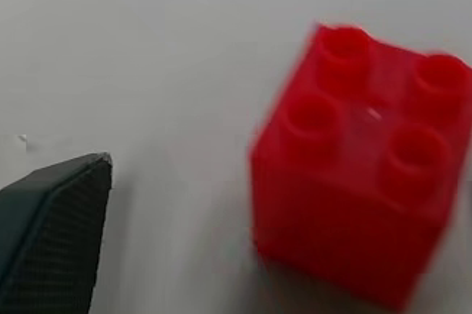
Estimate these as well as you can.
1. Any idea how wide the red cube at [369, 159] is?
Approximately 1.2 in
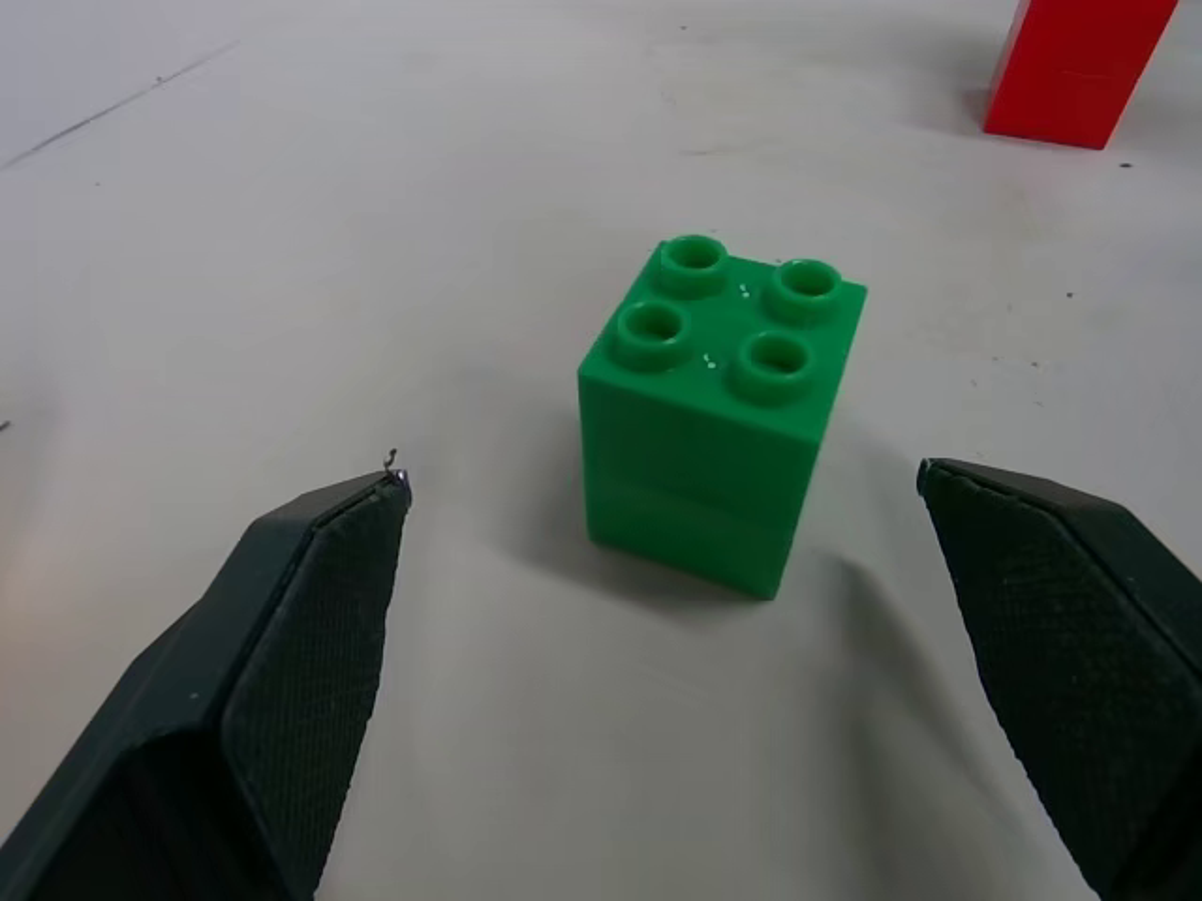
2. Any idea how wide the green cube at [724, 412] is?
Approximately 1.2 in
